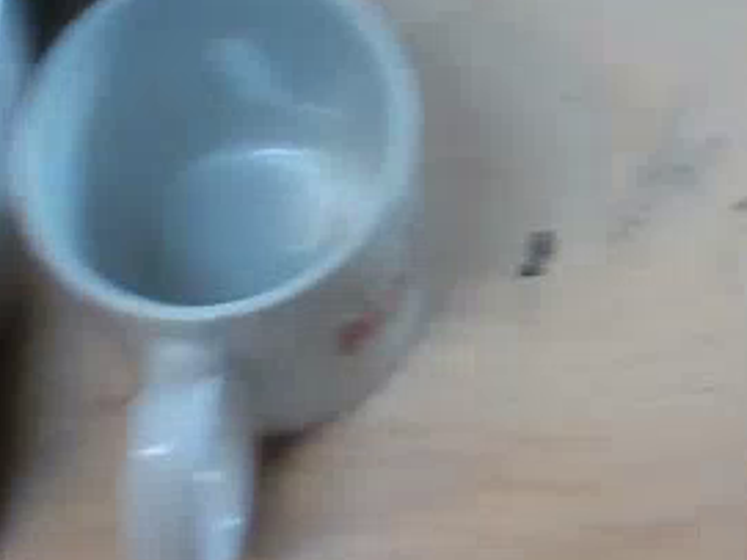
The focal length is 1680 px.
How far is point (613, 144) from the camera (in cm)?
44.1
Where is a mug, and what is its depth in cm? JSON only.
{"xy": [213, 155], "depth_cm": 42.8}
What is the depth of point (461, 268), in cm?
43.2
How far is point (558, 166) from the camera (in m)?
0.440
